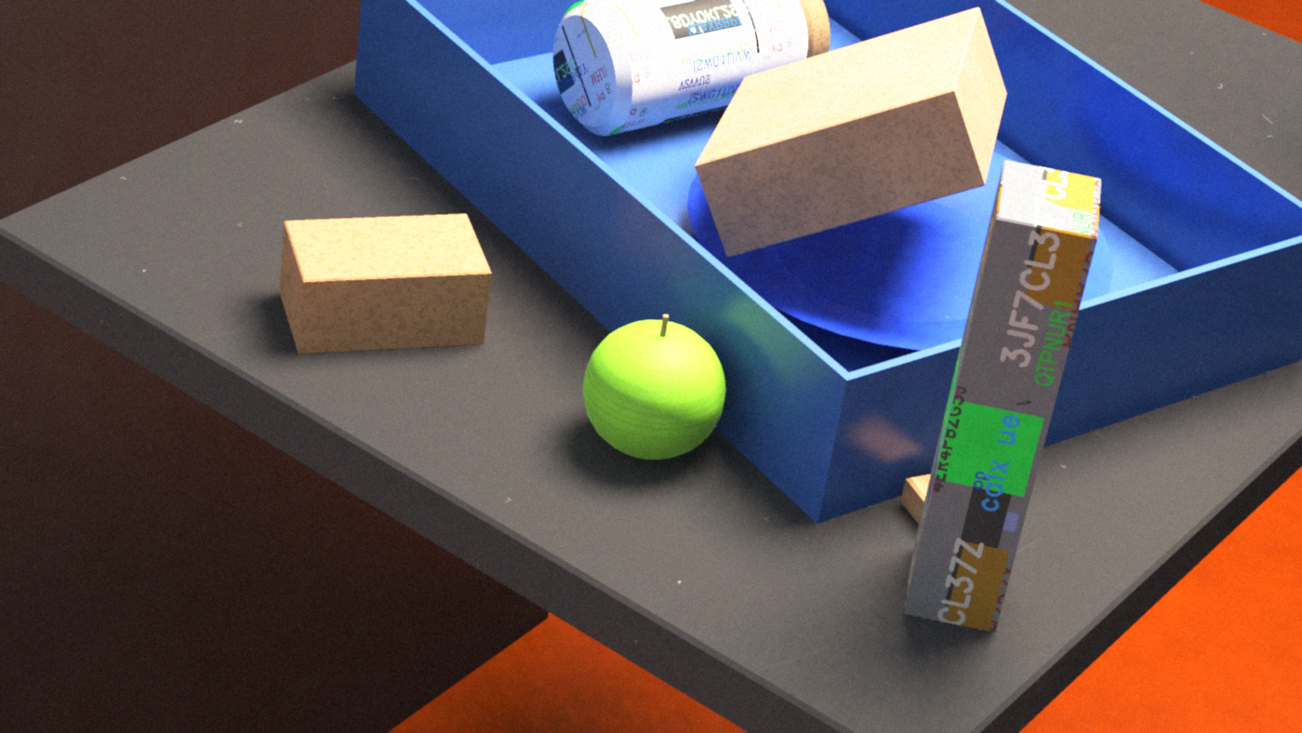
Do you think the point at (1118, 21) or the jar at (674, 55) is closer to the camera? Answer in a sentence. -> The jar at (674, 55) is closest.
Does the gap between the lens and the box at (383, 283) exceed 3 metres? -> No.
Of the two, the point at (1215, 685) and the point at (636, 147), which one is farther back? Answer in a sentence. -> That's the point at (1215, 685).
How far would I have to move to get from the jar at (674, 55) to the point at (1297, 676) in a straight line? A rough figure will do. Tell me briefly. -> About 1.2 metres.
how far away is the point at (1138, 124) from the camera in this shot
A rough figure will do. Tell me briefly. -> 1.4 metres, roughly.
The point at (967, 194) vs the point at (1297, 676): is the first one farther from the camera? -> No.
